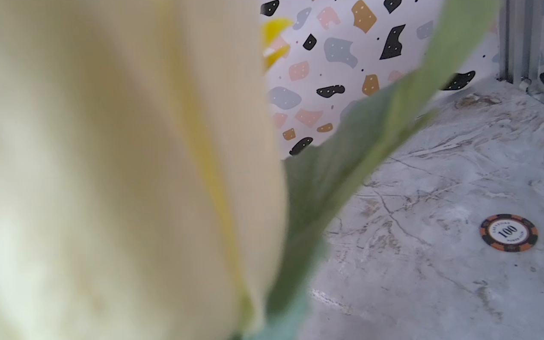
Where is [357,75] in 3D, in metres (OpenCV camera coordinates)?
(0.127, -0.134, 0.476)

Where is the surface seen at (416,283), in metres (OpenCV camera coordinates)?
(0.141, 0.107, 0.306)

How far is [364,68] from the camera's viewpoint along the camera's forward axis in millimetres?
470

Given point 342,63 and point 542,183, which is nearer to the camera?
point 542,183

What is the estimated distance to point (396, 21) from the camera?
1.437 ft

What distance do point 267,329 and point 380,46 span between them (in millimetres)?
457

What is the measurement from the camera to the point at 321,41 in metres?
0.446

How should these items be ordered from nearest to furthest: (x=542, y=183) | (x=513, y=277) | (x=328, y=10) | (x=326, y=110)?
(x=513, y=277) → (x=542, y=183) → (x=328, y=10) → (x=326, y=110)

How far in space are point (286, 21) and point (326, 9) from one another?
2.22 inches

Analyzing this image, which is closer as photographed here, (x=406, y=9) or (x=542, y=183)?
(x=542, y=183)

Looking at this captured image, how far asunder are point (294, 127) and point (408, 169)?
0.625 feet

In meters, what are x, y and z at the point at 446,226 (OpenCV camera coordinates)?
(0.182, 0.058, 0.335)

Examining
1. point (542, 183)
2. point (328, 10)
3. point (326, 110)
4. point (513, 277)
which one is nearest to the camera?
point (513, 277)

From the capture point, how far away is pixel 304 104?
0.498m

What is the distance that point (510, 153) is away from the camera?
0.368m

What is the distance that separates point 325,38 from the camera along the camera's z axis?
0.443 m

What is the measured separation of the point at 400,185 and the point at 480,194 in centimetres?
7.9

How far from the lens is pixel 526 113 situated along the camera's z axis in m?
0.397

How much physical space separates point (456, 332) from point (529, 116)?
0.271 m

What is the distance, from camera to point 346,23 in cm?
43.5

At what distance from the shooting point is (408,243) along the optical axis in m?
0.338

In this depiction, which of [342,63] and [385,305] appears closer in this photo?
[385,305]

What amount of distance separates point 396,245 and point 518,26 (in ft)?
1.056
